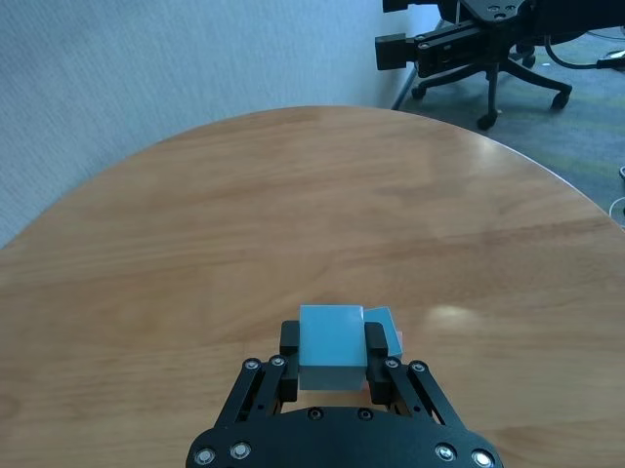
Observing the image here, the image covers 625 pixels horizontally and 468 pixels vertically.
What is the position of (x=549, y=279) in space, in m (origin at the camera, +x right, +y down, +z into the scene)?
(0.184, 0.032, 0.290)

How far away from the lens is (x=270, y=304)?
30.7 cm

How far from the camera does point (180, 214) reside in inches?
15.19

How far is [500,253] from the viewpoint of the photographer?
1.018ft

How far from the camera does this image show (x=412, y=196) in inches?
14.23

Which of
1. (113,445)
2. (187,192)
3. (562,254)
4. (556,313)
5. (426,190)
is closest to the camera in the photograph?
(113,445)

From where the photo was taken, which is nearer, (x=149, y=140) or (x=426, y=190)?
(x=426, y=190)

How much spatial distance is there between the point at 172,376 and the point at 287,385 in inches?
6.69

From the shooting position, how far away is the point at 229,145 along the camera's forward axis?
447 mm

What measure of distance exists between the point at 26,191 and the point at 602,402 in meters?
0.521

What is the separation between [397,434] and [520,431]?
0.179 m

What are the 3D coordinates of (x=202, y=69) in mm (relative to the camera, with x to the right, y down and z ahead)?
(-160, -256, 579)

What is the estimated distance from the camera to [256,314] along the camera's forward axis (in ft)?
0.992

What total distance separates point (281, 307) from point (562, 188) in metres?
0.275

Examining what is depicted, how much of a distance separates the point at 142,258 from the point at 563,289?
353 mm

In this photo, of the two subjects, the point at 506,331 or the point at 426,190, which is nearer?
the point at 506,331

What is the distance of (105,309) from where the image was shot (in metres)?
0.323

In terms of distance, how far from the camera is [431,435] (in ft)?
0.325

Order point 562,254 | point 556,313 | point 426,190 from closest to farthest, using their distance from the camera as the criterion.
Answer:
point 556,313 < point 562,254 < point 426,190

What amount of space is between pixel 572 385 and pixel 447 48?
0.223m

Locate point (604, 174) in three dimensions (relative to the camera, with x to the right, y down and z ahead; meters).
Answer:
(1.046, -0.227, 1.342)

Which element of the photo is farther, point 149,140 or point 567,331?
point 149,140

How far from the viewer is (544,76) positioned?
5.755 feet
